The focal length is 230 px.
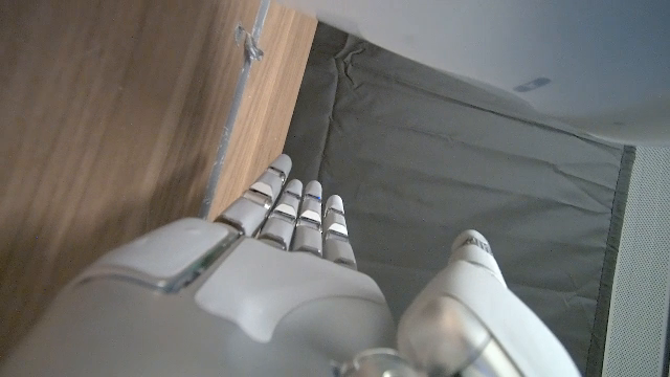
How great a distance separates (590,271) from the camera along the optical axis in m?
0.58

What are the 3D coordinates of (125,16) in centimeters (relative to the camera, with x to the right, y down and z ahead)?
(-9.7, -7.5, 10.5)

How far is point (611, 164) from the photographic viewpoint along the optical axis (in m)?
0.59

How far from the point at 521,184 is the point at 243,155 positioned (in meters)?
0.63

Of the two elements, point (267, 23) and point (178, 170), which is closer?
point (178, 170)

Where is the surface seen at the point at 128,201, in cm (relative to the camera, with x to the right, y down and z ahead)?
(-12.0, 0.3, 13.2)

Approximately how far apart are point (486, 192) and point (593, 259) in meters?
0.32

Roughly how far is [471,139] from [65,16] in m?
0.63

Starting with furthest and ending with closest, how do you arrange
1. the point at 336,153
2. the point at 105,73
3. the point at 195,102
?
the point at 336,153
the point at 195,102
the point at 105,73

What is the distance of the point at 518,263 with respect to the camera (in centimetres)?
55.6

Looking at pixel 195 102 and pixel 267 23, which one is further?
pixel 267 23

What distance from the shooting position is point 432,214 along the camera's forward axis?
53.5 centimetres

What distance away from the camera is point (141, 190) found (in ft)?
0.46

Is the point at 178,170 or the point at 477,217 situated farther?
the point at 477,217

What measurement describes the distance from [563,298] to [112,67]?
2.780 ft

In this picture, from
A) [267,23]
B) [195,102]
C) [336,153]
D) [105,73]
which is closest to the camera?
[105,73]

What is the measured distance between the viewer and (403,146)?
534 mm

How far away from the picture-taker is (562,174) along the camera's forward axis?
0.58 meters

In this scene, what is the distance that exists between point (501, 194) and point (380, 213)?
0.30 m

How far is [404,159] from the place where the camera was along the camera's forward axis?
0.53 meters

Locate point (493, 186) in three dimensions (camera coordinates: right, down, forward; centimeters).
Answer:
(36.9, -2.2, 55.6)

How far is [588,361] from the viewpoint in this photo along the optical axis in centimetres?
57.0

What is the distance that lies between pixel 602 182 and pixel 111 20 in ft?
2.98
